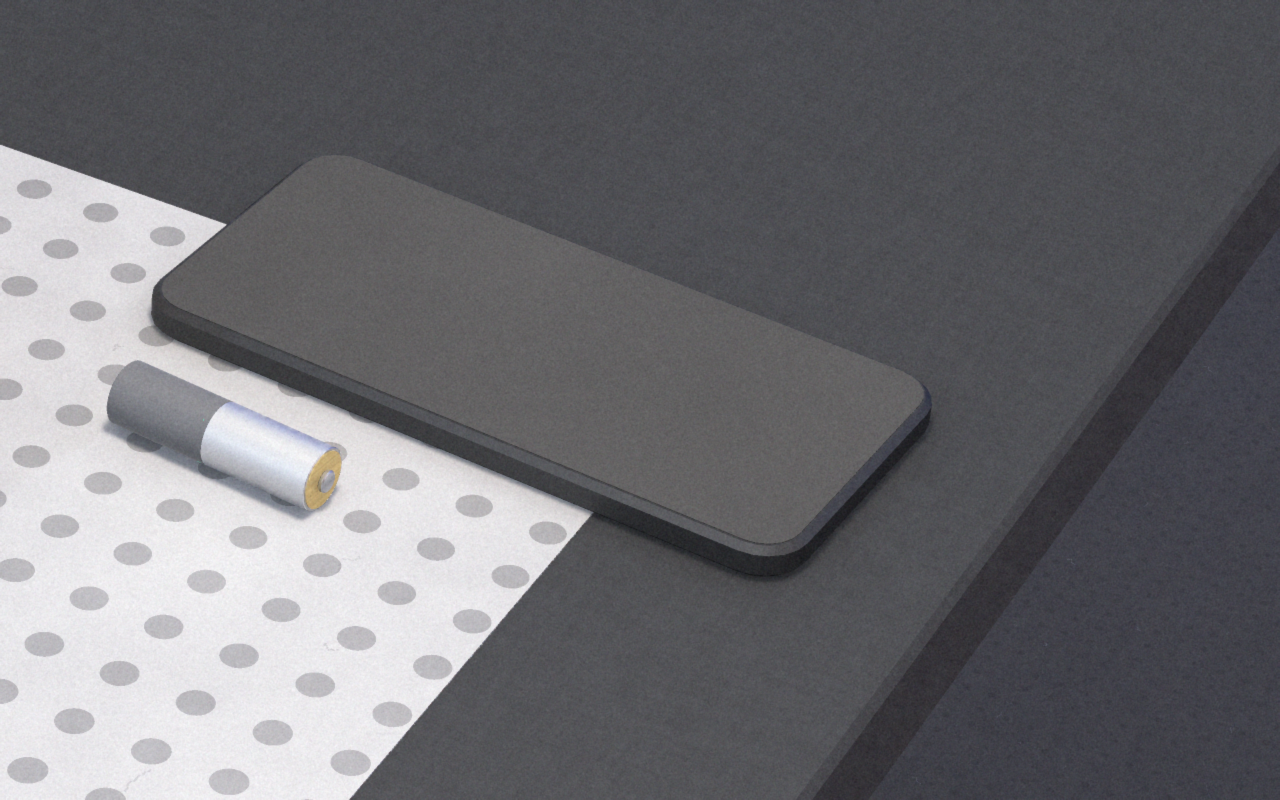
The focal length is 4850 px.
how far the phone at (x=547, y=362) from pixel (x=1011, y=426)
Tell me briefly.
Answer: As the crow flies, the phone at (x=547, y=362) to pixel (x=1011, y=426) is 10.1 cm.
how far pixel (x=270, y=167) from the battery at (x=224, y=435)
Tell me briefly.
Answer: As the crow flies, pixel (x=270, y=167) to the battery at (x=224, y=435) is 12.1 cm.
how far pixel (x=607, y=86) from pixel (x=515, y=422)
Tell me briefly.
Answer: As the crow flies, pixel (x=607, y=86) to pixel (x=515, y=422) is 15.0 cm.
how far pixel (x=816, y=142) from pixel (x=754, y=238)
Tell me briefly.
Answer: As the crow flies, pixel (x=816, y=142) to pixel (x=754, y=238) is 4.5 cm.
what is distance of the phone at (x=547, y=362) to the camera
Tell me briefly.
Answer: Relative to the camera, the phone at (x=547, y=362) sits at a depth of 103.3 cm.
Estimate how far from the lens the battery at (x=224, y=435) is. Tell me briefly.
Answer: Measured from the camera, the battery at (x=224, y=435) is 99.6 cm away.
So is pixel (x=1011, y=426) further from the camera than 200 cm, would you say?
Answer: no
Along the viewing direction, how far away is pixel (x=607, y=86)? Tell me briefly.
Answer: Pixel (x=607, y=86) is at a depth of 114.1 cm.
